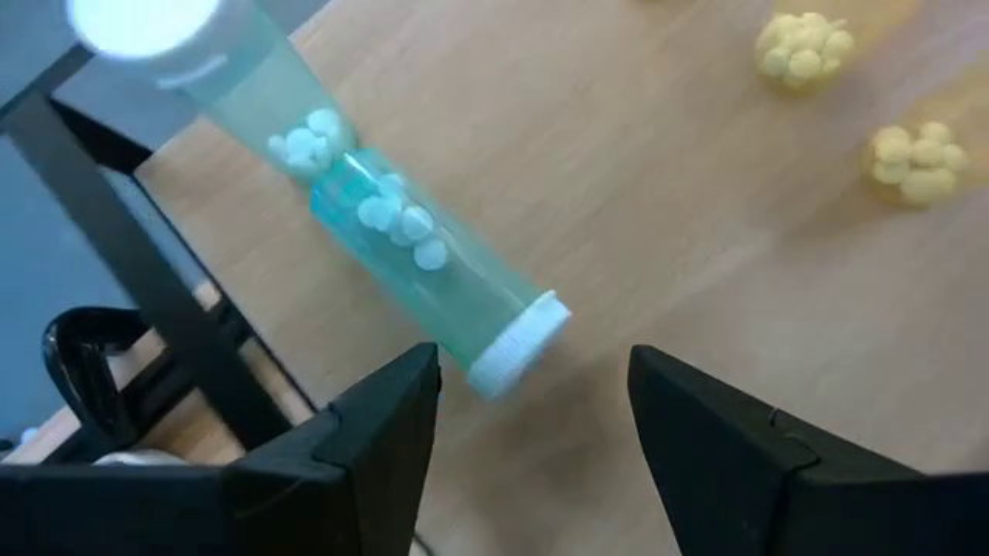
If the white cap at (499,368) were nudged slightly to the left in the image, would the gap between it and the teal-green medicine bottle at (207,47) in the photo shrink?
yes
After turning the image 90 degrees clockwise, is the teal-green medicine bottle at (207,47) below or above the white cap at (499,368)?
above
